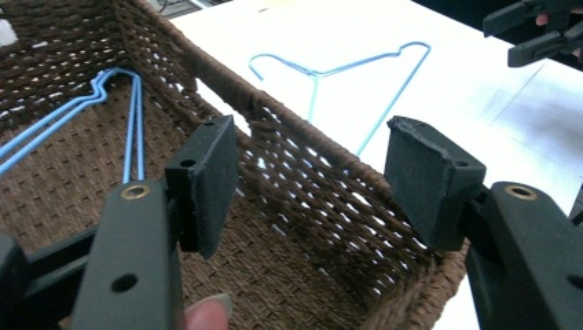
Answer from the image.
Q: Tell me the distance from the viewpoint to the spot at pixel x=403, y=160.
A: I'd say 0.103 meters.
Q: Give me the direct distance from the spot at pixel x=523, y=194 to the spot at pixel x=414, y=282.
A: Just about 0.091 meters.
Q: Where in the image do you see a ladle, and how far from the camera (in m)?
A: I can't answer that: there isn't a ladle in the photo.
